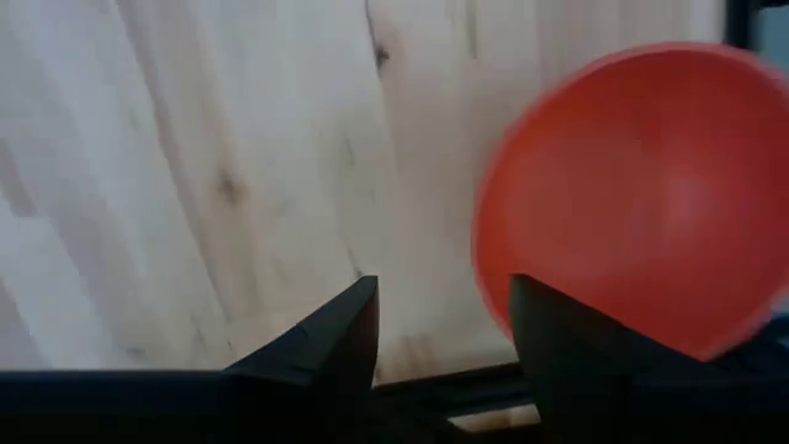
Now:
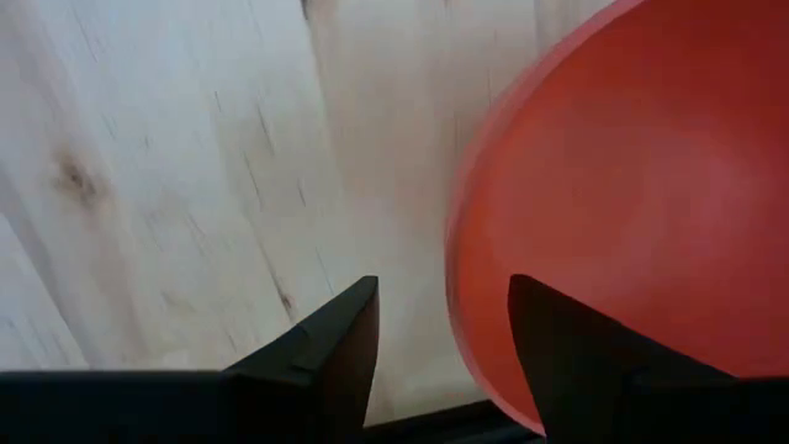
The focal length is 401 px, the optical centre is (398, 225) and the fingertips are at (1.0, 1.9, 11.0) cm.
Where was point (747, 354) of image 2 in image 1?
[719, 319]
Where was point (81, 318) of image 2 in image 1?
[224, 286]
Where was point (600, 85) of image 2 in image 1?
[588, 119]
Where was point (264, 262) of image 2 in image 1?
[344, 245]
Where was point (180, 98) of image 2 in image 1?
[295, 129]
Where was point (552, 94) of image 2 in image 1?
[550, 121]
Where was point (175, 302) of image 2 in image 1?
[283, 276]
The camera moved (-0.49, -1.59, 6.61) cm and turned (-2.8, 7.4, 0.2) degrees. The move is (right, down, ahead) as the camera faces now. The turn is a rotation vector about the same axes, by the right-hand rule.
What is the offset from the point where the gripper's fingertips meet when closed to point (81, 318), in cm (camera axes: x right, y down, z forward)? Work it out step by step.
Same point in image 1: (224, 286)
Lens distortion: small
With the camera's turn undone = (224, 286) rotated by (2.8, -7.4, -0.2) degrees = (160, 270)
Shift in x = 160 - 81 = 79 px
Pixels from centre = 160 - 398 = -238 px
Depth = (focal length * move right - pixels from centre * move ahead) / shift = (401 * (-0.49) - (-238) * 6.61) / 79 = (-196.49 - (-1573.18)) / 79 = 1376.69 / 79 = 17.4 cm
Right of the camera ≈ -14.0 cm
Down from the camera ≈ 4.1 cm
From the fingertips = (right, down, depth) - fingertips = (-14.0, 4.1, 17.4) - (1.0, 1.9, 11.0) = (-15.0, 2.2, 6.4) cm
Is that point where the fingertips would close? no
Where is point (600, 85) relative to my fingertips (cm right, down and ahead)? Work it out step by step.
Same point in image 1: (588, 119)
Lens distortion: small
With the camera's turn undone = (588, 119) rotated by (2.8, -7.4, -0.2) degrees = (530, 103)
Shift in x = 530 - 600 = -70 px
Pixels from centre = 530 - 398 = 132 px
Depth = (focal length * move right - pixels from centre * move ahead) / shift = (401 * (-0.49) - 132 * 6.61) / (-70) = (-196.49 - 872.52) / (-70) = -1069.01 / (-70) = 15.3 cm
Right of the camera = (x - centre x) * depth / focal length = (600 - 398) * 15.3 / 401 = 7.7 cm
Down from the camera = (y - centre y) * depth / focal length = (85 - 225) * 15.3 / 401 = -5.3 cm
From the fingertips = (right, down, depth) - fingertips = (7.7, -5.3, 15.3) - (1.0, 1.9, 11.0) = (6.7, -7.2, 4.3) cm
Is that point where the fingertips would close? no
